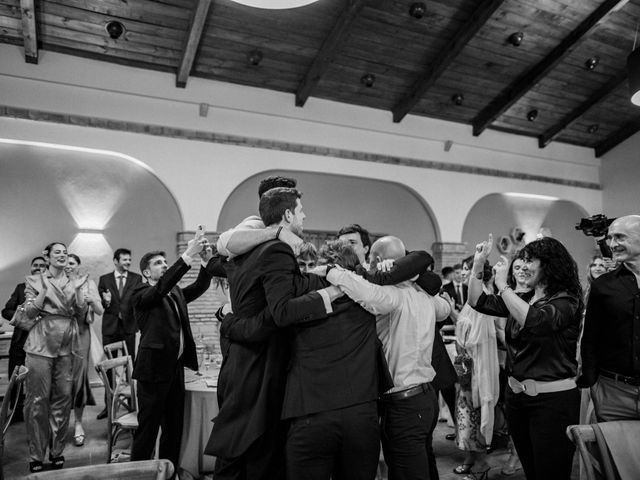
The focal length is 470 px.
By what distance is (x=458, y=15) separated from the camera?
6.10m

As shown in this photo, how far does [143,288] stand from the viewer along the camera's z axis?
2.89 m

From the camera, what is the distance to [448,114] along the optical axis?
808 cm

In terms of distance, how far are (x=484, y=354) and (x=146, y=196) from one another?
16.1ft

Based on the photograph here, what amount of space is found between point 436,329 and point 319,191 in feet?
17.2

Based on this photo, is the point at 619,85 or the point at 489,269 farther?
the point at 619,85

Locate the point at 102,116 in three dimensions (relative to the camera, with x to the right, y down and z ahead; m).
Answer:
(-2.76, -1.57, 5.95)

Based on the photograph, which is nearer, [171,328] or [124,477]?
[124,477]

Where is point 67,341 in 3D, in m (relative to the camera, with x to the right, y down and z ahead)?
(-1.87, 0.75, 3.48)

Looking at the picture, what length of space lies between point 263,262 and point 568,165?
957 centimetres

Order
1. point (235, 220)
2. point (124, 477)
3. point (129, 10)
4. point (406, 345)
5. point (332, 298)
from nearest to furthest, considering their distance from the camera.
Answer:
point (124, 477)
point (332, 298)
point (406, 345)
point (129, 10)
point (235, 220)

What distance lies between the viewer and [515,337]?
218cm

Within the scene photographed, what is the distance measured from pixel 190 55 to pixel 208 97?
2.58ft

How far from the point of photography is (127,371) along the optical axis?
12.4 feet

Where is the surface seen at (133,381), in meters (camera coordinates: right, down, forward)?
(-1.42, 1.07, 3.56)

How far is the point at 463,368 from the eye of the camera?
11.1ft

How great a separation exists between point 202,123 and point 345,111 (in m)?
2.28

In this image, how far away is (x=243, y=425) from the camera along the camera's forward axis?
5.57 feet

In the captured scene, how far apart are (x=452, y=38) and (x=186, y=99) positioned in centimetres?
373

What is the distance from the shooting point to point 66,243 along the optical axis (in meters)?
6.00

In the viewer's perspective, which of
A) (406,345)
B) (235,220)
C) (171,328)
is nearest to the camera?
(406,345)

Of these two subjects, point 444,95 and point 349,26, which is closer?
point 349,26

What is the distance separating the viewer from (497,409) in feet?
12.0
